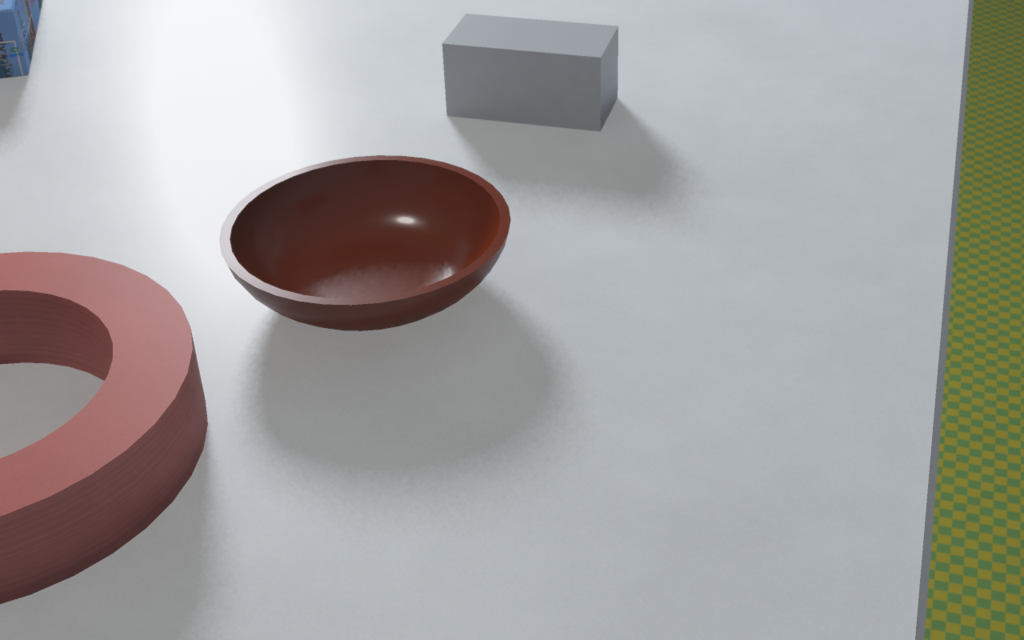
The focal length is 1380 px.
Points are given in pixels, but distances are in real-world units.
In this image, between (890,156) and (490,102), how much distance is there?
139 millimetres

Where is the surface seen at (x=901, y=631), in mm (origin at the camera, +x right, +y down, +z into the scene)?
(82, 66, 290)

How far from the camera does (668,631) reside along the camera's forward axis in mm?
293

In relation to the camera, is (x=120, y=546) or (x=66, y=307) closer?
(x=120, y=546)

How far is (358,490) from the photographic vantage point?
333 millimetres

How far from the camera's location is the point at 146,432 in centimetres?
31.6

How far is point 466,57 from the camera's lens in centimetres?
48.2

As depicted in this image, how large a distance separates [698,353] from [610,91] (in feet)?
0.48

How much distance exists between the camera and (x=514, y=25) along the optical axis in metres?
0.49

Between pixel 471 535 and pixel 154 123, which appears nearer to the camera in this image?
pixel 471 535

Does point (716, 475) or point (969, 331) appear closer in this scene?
point (716, 475)

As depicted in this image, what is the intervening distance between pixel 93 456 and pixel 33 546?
2.3cm

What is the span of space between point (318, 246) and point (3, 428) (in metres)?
0.11

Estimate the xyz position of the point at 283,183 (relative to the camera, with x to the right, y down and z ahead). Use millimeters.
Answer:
(-69, -41, 416)

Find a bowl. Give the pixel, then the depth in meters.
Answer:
(366, 240), 0.421 meters

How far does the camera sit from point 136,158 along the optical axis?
18.85 inches

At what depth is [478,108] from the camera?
49.2 cm

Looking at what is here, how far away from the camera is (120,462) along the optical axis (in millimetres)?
310
